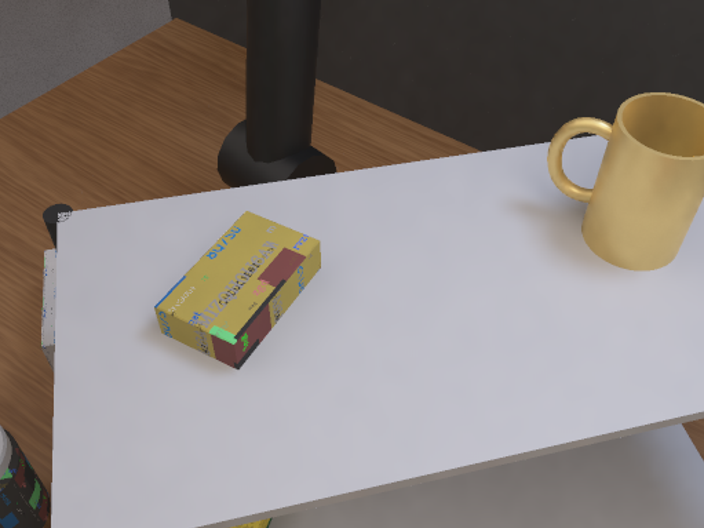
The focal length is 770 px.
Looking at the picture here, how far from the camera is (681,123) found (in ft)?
1.646

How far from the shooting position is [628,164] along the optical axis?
469 millimetres

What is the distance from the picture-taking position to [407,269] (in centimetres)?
51.9

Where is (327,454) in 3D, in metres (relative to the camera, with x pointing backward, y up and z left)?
(-0.424, -0.106, 0.013)

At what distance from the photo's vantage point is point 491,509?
0.654 m

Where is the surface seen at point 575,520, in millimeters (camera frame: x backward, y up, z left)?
(-647, -220, -192)

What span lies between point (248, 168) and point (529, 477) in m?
0.400

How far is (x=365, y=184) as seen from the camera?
0.578m

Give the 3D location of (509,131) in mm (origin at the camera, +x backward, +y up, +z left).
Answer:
(-954, 165, -197)

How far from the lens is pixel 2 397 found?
0.742 metres

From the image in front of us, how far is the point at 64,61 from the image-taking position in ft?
8.537

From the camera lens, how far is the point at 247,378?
1.504 feet

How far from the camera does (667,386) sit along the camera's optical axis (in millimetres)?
455
